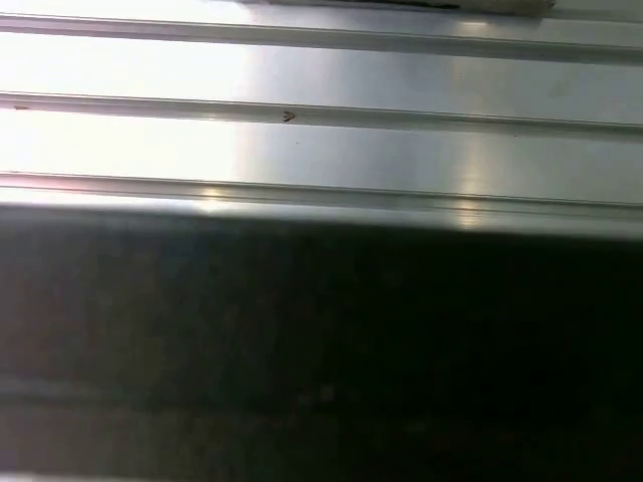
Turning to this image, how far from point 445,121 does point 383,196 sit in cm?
4.9

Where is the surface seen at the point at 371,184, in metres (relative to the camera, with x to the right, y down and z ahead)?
(0.025, -0.029, 0.191)

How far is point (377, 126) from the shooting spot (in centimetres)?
19.5

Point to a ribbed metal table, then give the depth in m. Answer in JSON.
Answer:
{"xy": [323, 141], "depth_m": 0.194}

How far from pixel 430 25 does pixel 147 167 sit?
15.6 cm

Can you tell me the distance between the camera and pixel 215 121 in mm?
195

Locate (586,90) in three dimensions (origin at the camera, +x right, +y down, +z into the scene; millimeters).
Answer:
(132, -76, 195)

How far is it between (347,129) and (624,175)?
5.33 inches

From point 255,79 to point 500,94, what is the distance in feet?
0.396

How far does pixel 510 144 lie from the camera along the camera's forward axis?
193mm

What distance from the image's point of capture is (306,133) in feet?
0.638

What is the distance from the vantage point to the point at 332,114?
19.7cm

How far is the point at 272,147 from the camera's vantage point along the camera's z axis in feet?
0.635

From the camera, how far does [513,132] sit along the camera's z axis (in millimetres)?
194

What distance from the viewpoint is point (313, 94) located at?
0.640 feet
